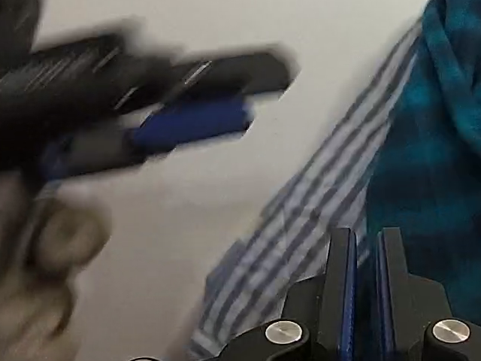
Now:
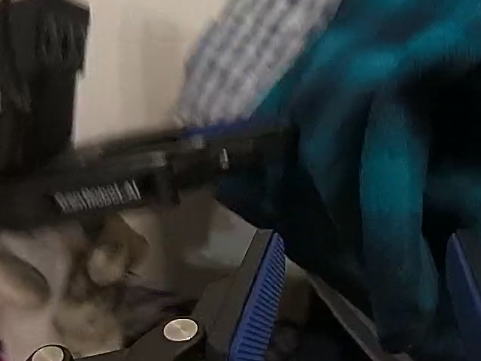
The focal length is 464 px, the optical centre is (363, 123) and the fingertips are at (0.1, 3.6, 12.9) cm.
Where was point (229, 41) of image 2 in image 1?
[261, 263]
